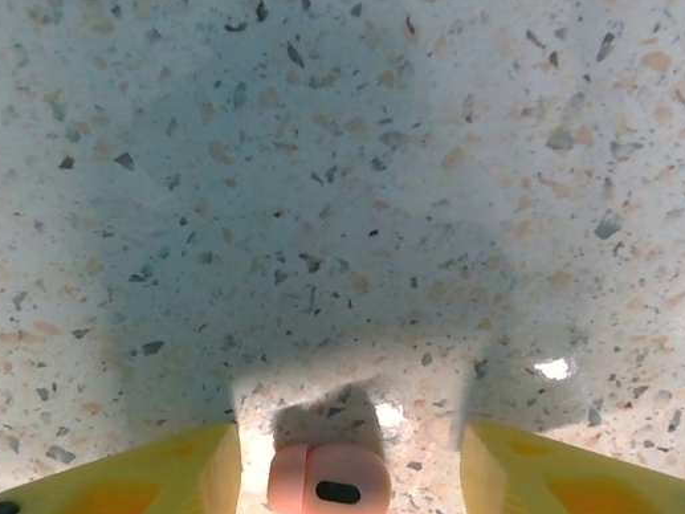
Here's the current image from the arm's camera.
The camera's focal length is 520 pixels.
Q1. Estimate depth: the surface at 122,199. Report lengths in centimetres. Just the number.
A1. 7.9

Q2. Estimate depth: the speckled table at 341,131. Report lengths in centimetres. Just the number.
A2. 7.7

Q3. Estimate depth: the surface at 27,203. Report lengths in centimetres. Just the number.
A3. 7.8

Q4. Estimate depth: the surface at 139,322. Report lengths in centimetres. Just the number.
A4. 8.5

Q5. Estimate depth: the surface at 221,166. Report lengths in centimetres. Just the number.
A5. 7.8

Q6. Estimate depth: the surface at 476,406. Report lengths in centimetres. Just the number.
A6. 9.4

